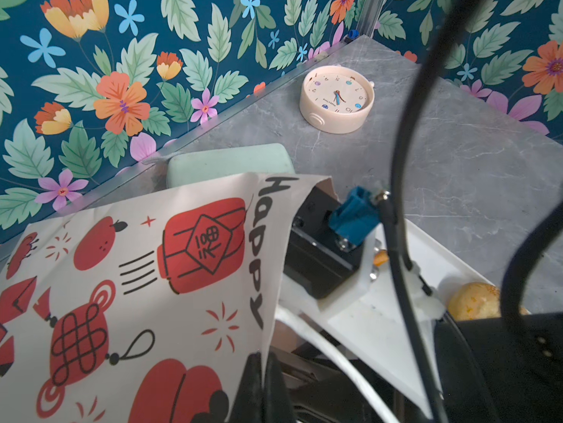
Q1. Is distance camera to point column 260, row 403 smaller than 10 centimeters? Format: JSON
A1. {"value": true}

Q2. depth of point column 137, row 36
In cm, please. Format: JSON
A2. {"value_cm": 30.5}

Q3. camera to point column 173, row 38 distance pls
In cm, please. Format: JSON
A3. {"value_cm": 34.0}

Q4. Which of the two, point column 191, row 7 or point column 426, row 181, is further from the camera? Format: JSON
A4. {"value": "point column 426, row 181"}

